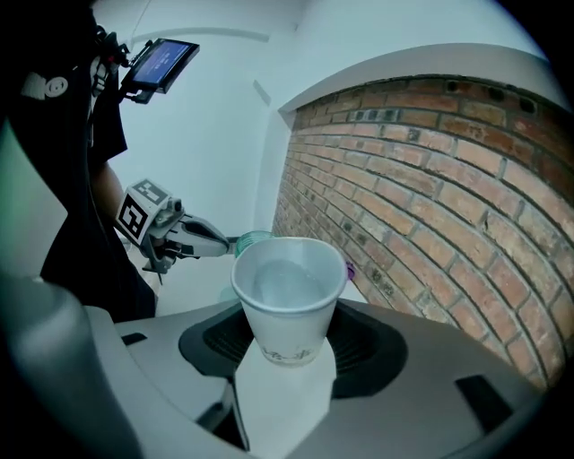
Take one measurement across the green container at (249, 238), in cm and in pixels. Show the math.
True size ≈ 4.4 cm
Edge pixels: (235, 248), (267, 231)
Size in pixels = √((267 - 235)² + (248 - 231)²) = 36 px
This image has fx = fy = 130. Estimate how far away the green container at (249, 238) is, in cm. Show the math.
Distance from the camera = focal length × true size / size in pixels = 130 × 4.4 / 36 = 15.9 cm
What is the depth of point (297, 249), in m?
0.095
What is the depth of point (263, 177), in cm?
115.8
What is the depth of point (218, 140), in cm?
93.6
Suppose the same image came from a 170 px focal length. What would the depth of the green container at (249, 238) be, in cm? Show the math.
Distance from the camera = focal length × true size / size in pixels = 170 × 4.4 / 36 = 20.8 cm
